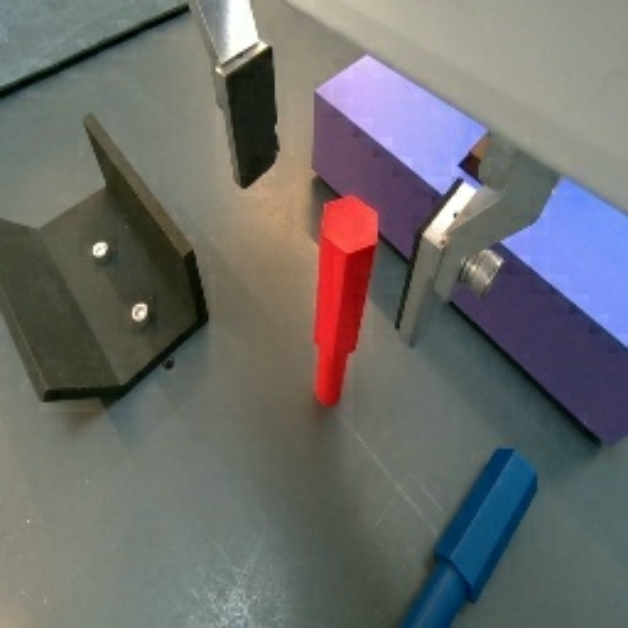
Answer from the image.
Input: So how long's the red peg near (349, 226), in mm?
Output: 97 millimeters.
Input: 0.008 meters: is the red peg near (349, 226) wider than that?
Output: Yes.
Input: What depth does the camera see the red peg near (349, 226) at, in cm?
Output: 13.6 centimeters.
